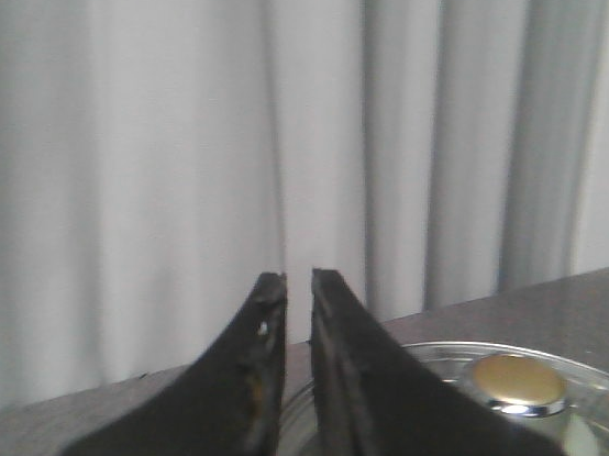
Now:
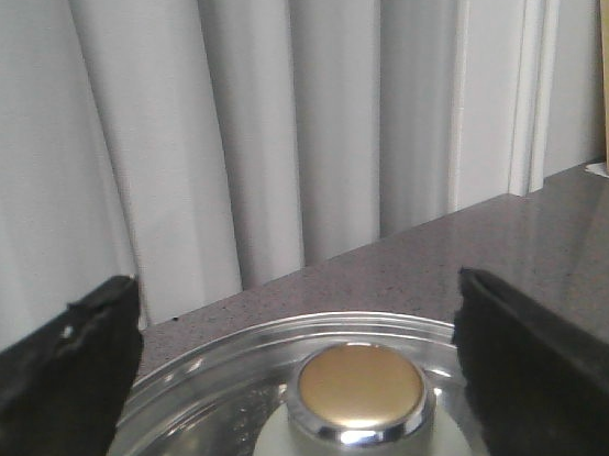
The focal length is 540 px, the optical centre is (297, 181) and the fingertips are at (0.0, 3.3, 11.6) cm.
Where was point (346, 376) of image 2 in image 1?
[508, 373]
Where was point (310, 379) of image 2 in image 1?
[481, 372]
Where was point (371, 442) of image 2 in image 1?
[525, 414]
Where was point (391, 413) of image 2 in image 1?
[540, 399]
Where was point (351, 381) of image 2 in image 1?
[511, 376]
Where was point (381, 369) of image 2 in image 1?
[533, 373]
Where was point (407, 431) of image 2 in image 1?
[550, 412]
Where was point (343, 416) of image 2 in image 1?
[505, 396]
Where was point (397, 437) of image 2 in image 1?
[543, 414]
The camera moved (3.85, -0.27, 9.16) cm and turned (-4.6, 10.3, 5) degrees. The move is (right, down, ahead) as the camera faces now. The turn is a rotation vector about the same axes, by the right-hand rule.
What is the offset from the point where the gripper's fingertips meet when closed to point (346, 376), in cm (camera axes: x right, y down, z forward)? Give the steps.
In image 1: (508, 373)
Lens distortion: small
With the camera's turn undone = (508, 373) rotated by (4.6, -10.3, -5) degrees = (412, 303)
Shift in y = 303 - 376 = -73 px
Pixels from centre = 303 - 181 = 122 px
Depth = (focal length · move down - pixels from centre · move ahead) / shift = (540 · (-0.27) - 122 · 9.16) / (-73) = (-145.8 - 1117.52) / (-73) = -1263.32 / (-73) = 17.3 cm
Right of the camera = (x - centre x) · depth / focal length = (346 - 297) · 17.3 / 540 = 1.6 cm
Down from the camera = (y - centre y) · depth / focal length = (376 - 181) · 17.3 / 540 = 6.2 cm
From the fingertips = (right, down, depth) - fingertips = (1.6, 6.2, 17.3) - (0.0, 3.3, 11.6) = (1.6, 2.9, 5.7) cm
Between the fingers? no
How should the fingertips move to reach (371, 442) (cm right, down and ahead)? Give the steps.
In image 1: (525, 414)
Lens distortion: small
With the camera's turn undone = (525, 414) rotated by (4.6, -10.3, -5) degrees = (429, 338)
Shift in y = 338 - 442 = -104 px
Pixels from centre = 338 - 181 = 157 px
Depth = (focal length · move down - pixels from centre · move ahead) / shift = (540 · (-0.27) - 157 · 9.16) / (-104) = (-145.8 - 1438.12) / (-104) = -1583.92 / (-104) = 15.2 cm
Right of the camera = (x - centre x) · depth / focal length = (371 - 297) · 15.2 / 540 = 2.1 cm
Down from the camera = (y - centre y) · depth / focal length = (442 - 181) · 15.2 / 540 = 7.3 cm
From the fingertips = (right, down, depth) - fingertips = (2.1, 7.3, 15.2) - (0.0, 3.3, 11.6) = (2.1, 4.0, 3.6) cm
Between the fingers? no
